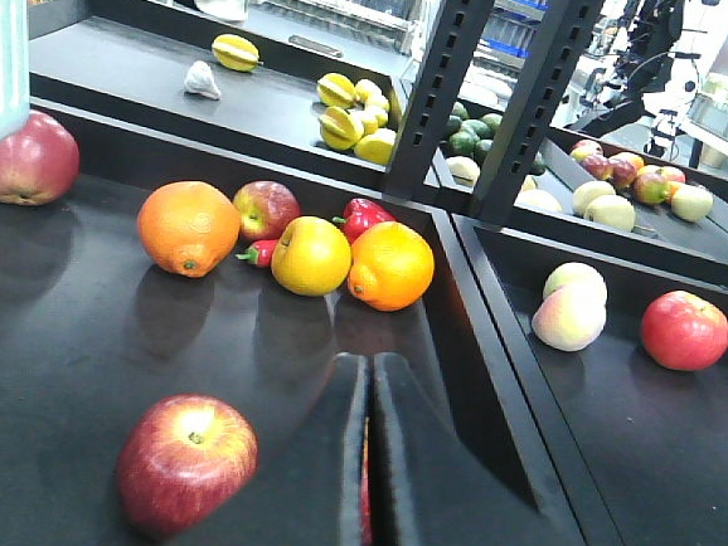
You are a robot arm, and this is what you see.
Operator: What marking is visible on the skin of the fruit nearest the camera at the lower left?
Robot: Its red skin is marked with fine, pale yellowish streaks and speckles.
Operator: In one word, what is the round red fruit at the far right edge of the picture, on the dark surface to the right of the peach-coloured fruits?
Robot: Apple.
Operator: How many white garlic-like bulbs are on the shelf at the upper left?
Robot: There is one white garlic-like bulb on that shelf.
Operator: So how far away from us is the yellow apple at (310,253) in this picture? Give it in inches. Digits only.
Robot: 24.6
Operator: Which object, the red apple at (185,463) or the red pepper at (362,215), has more distance to the camera?
Robot: red pepper
